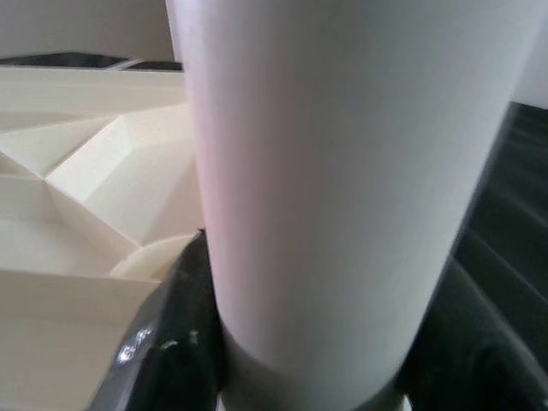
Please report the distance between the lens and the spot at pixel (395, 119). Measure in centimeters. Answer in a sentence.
Along the camera's viewing axis, the spot at pixel (395, 119) is 4.5 cm out.
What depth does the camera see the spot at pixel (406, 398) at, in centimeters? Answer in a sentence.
The estimated depth of the spot at pixel (406, 398) from the camera is 6.6 cm.
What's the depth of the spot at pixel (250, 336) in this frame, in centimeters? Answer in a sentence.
Relative to the camera, the spot at pixel (250, 336) sits at a depth of 5.6 cm.
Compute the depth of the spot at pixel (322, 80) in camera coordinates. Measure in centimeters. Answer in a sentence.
In this image, the depth of the spot at pixel (322, 80) is roughly 4.3 cm.
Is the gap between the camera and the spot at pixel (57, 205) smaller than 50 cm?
yes
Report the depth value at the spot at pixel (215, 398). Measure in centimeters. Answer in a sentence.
Measured from the camera, the spot at pixel (215, 398) is 6.2 cm away.
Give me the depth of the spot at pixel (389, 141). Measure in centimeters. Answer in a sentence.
From the lens, the spot at pixel (389, 141) is about 4.7 cm away.
